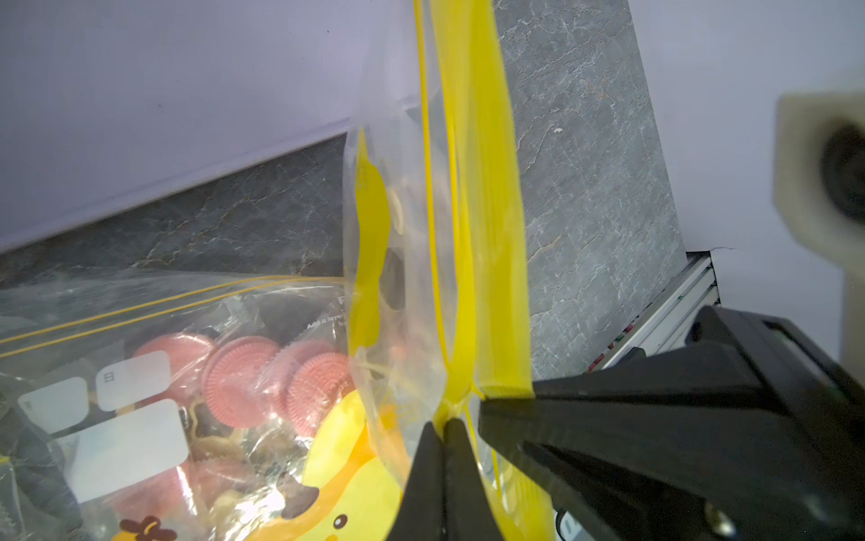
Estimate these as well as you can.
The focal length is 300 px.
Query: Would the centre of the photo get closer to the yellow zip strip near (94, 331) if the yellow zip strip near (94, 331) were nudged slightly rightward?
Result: Yes
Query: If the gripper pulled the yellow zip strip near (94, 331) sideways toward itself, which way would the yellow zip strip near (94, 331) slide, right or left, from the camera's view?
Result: Right
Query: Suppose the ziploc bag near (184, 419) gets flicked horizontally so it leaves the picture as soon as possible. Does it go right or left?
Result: Left
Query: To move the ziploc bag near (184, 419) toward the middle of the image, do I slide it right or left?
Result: Right
